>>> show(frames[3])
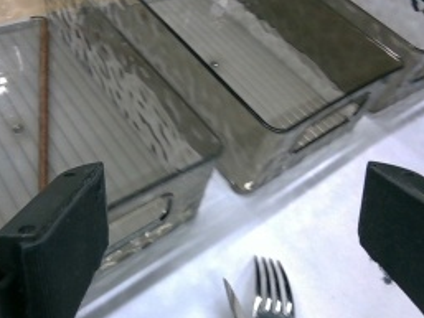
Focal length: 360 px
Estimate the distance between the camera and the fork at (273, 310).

213 millimetres

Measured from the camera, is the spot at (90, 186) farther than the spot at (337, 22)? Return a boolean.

false

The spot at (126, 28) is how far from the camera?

297 millimetres

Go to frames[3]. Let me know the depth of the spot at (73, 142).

265 millimetres

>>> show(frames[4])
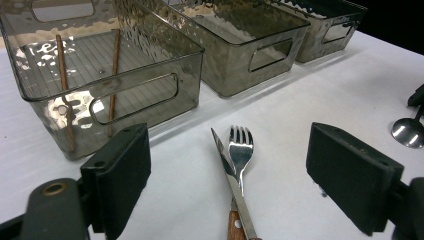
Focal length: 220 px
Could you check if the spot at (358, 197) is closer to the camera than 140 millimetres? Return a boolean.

true

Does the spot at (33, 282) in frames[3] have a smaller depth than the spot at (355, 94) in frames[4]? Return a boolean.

true

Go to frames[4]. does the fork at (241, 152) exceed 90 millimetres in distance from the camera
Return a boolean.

true

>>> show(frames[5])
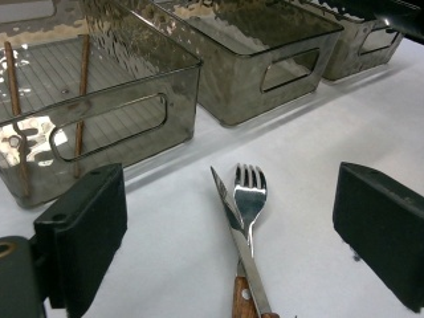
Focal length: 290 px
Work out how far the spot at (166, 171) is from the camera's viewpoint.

239 millimetres

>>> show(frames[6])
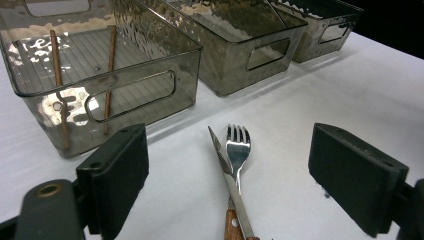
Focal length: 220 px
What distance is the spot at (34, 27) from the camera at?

326 millimetres

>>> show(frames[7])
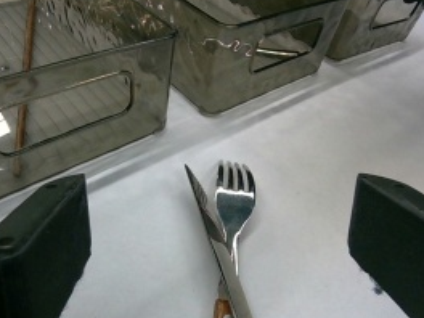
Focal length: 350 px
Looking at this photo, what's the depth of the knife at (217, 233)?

195 millimetres

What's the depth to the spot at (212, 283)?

185 millimetres

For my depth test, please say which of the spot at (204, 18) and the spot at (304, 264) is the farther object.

the spot at (204, 18)

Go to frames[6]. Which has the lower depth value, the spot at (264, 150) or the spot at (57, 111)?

the spot at (57, 111)

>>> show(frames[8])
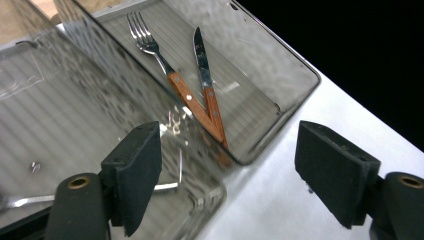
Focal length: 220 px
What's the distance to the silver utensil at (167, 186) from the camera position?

211 millimetres

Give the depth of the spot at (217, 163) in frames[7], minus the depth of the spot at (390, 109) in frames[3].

-122 millimetres

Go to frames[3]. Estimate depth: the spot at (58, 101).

286 millimetres

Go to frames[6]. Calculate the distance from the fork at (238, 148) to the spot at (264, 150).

37 millimetres

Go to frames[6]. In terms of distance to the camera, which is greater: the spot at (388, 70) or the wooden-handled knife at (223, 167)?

the spot at (388, 70)

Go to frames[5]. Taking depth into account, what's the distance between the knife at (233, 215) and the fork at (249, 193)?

23 millimetres

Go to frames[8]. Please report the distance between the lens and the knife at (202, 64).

286 millimetres

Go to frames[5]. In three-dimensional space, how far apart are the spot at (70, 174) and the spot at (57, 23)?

268 millimetres

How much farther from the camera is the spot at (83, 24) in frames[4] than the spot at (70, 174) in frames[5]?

162 millimetres

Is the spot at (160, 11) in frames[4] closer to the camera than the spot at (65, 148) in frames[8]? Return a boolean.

false

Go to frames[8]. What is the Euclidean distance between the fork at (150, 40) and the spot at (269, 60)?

157 millimetres

